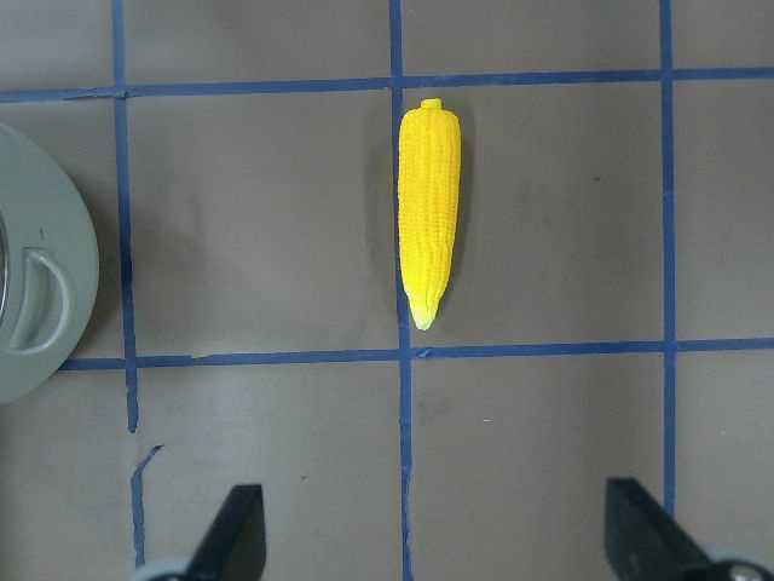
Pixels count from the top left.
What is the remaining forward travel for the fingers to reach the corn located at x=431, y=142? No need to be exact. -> I'd say 30 centimeters.
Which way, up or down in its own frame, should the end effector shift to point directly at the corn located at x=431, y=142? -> It's up in the gripper's frame.
